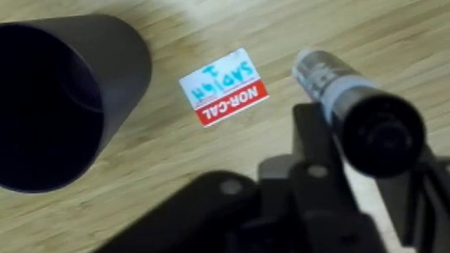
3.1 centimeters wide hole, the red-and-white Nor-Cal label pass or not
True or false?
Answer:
False
